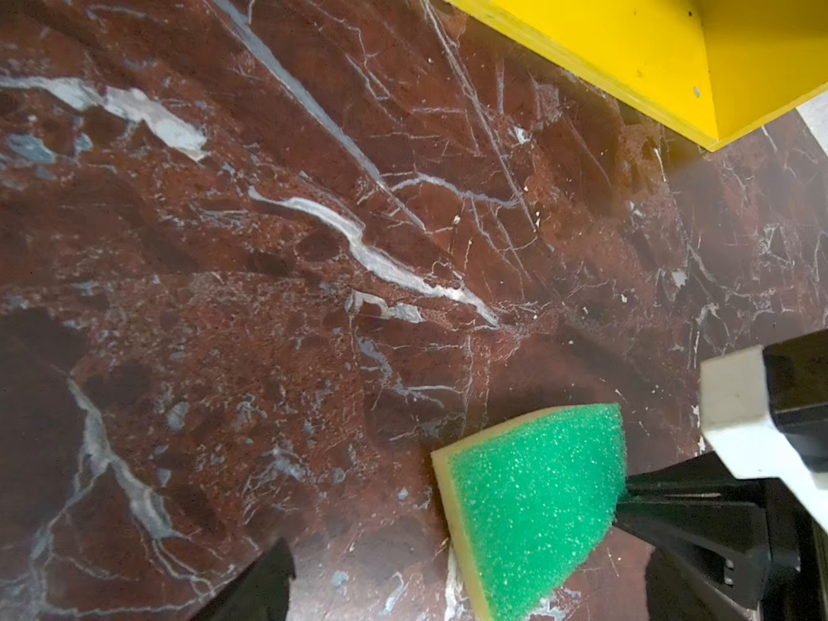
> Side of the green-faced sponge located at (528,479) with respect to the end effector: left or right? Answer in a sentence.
With the gripper as reference, the green-faced sponge sits to the right.
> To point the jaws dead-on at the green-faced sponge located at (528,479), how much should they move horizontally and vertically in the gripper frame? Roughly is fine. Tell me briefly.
Move the gripper 30 millimeters right and 41 millimeters down.
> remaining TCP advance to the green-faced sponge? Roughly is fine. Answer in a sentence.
Along where the gripper points, the separation between its tips and the green-faced sponge is 72 millimeters.
